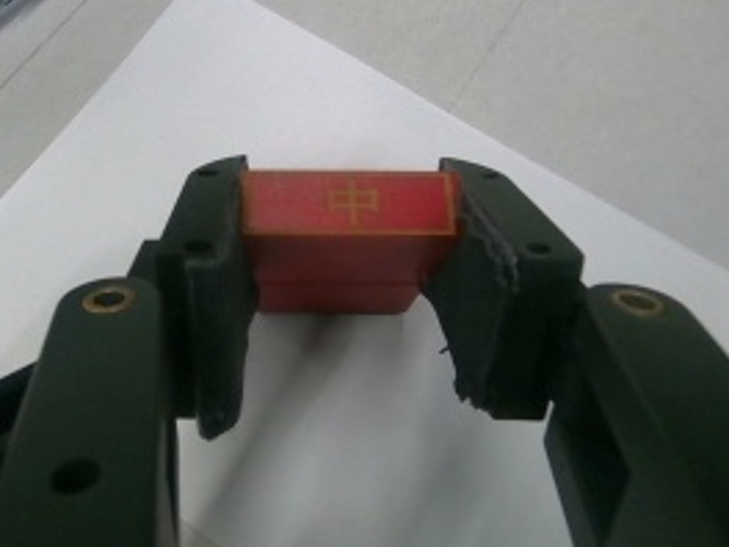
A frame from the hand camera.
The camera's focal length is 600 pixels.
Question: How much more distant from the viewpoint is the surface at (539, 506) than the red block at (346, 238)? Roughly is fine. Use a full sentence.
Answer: The range offset of the surface at (539, 506) beyond the red block at (346, 238) is 4 cm.

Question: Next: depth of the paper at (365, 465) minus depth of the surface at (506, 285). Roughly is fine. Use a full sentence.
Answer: The paper at (365, 465) is more remote from the camera than the surface at (506, 285) by 4 cm.

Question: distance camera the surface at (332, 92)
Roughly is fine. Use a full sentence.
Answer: The distance from the camera to the surface at (332, 92) comes out to 14 cm.

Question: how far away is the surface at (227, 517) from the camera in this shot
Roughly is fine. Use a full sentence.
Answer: Measured from the camera, the surface at (227, 517) is 11 cm away.

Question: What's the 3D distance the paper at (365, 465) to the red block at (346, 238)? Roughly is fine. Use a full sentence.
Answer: The segment joining the paper at (365, 465) and the red block at (346, 238) has a length of 6 cm.

